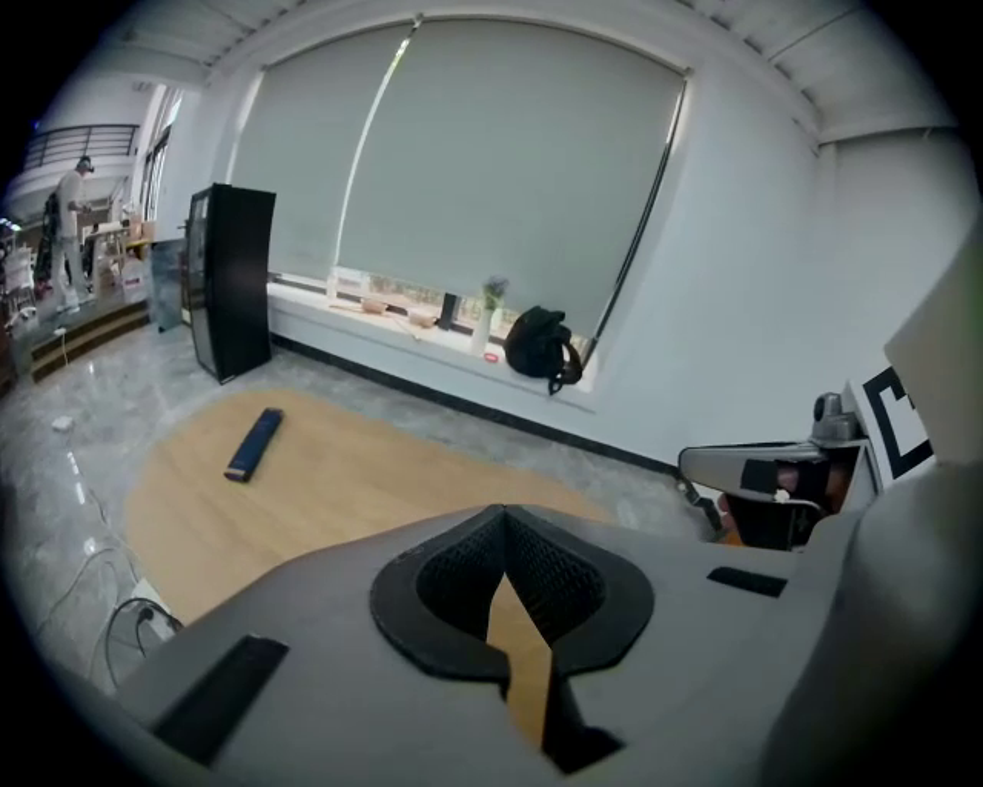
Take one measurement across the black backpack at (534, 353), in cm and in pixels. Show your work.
Actual span ≈ 31.5 cm
Opposite edges: (509, 362), (570, 341)
Apparent span = √((570 - 509)² + (362 - 341)²) = 65 px
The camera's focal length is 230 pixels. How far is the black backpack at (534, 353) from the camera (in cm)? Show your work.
Distance from the camera = focal length × actual span / apparent span = 230 × 31.5 / 65 = 111.5 cm
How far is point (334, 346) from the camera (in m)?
1.285
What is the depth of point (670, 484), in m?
1.304
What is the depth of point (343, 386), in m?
1.236
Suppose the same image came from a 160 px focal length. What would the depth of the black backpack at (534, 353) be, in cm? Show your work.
Distance from the camera = focal length × actual span / apparent span = 160 × 31.5 / 65 = 77.5 cm
